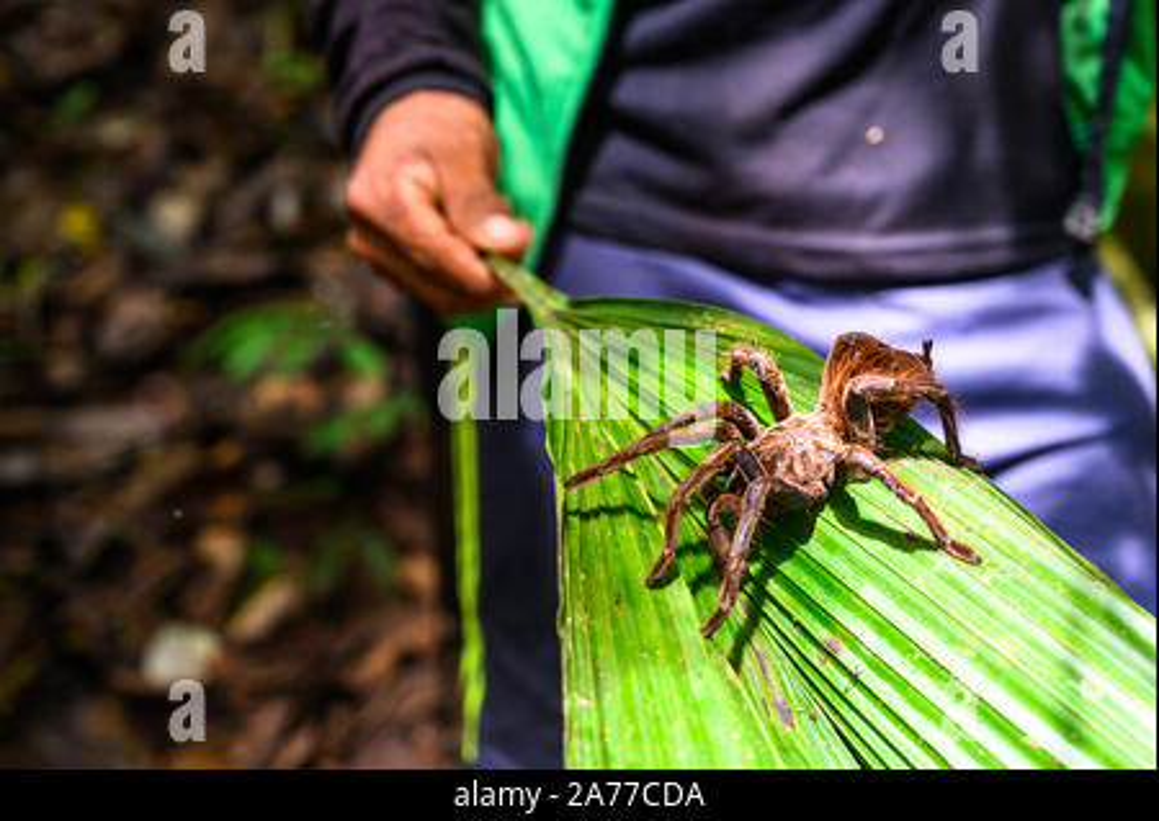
Operator: Depth of the hairy brown spider from the viewer?
Robot: 47.9 centimetres
Operator: between the spot at pixel (1010,93) and the spot at pixel (874,577) which is further from camera
Robot: the spot at pixel (1010,93)
Operator: What's the z-distance of the spot at pixel (387,9) from the camera?
Robot: 69.2 centimetres
Operator: Quick one: depth of the spot at pixel (884,39)?
Robot: 62.3 centimetres
